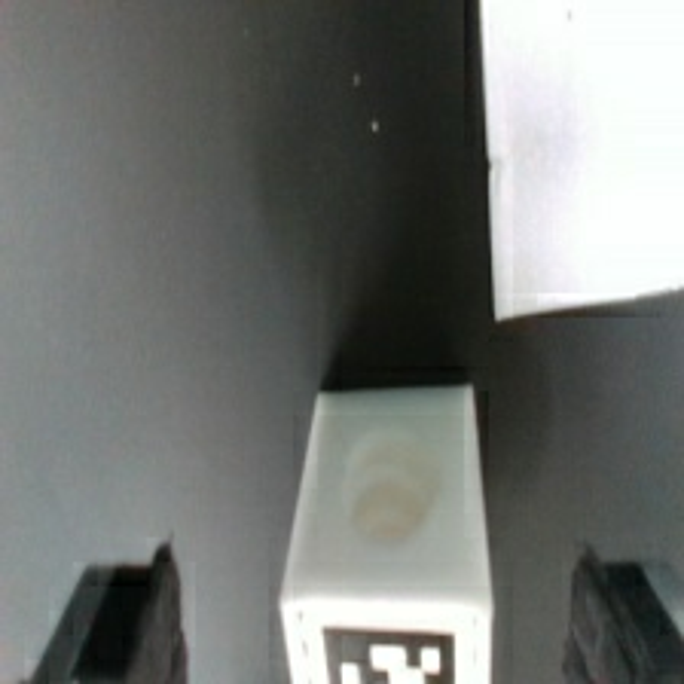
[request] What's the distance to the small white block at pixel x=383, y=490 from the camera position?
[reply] approximately 0.075 m
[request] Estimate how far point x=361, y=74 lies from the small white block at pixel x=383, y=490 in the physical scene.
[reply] approximately 0.039 m
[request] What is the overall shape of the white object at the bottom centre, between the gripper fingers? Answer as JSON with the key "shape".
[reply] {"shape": "rectangular block"}
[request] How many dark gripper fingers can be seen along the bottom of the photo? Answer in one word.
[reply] Two
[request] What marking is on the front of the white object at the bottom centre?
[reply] A black-and-white square-patterned code
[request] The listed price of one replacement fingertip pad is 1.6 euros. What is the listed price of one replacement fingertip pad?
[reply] One replacement fingertip pad is listed at 1.6 euros.
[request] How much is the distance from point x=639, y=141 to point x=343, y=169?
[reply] approximately 0.048 m
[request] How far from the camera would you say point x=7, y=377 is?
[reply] approximately 0.112 m
